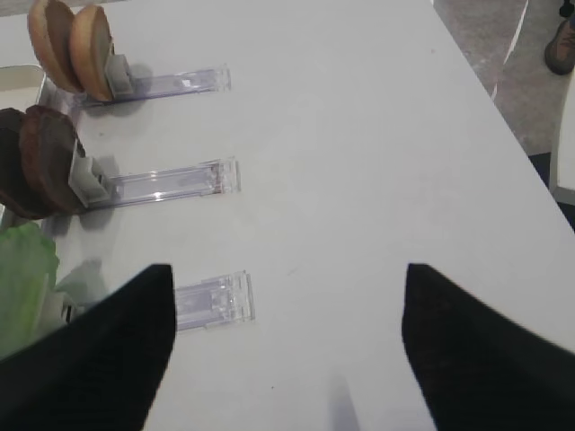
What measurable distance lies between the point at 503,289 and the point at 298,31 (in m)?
0.388

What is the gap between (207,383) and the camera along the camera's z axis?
30.6cm

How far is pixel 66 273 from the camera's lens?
36.6cm

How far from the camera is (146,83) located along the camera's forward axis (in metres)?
0.505

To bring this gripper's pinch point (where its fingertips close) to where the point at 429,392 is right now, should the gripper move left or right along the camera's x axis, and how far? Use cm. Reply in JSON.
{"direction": "right", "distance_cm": 3.3}

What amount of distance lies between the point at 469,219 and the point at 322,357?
17.3 cm

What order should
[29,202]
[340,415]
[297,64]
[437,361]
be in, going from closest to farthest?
[437,361] → [340,415] → [29,202] → [297,64]

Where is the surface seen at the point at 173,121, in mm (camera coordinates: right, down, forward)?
(-124, -85, 467)

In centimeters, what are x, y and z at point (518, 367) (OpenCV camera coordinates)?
(3.6, 2.6, 6.9)

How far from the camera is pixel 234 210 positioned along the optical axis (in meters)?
0.394

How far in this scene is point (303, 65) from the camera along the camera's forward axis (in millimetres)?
514

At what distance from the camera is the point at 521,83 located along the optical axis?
1705 millimetres

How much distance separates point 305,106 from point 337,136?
0.056 m

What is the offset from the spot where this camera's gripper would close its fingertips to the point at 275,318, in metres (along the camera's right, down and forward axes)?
(-0.011, 0.063, 0.209)

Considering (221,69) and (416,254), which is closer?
(416,254)

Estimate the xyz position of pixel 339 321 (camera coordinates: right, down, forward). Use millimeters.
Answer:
(36, 89, 327)

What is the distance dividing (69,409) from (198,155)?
15.04 inches

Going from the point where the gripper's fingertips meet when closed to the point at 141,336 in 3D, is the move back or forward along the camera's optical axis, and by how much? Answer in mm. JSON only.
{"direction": "back", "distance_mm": 26}

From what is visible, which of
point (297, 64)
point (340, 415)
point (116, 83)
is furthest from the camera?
point (297, 64)

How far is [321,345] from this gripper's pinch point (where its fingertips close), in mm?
211

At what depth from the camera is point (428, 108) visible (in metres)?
0.460

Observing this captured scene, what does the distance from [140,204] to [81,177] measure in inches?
2.15

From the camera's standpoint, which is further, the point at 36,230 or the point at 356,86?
the point at 356,86

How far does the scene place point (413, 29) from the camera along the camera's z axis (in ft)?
1.793

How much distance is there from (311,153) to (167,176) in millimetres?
141

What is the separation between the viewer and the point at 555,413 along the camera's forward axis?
57 mm

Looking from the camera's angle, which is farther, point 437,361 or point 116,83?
point 116,83
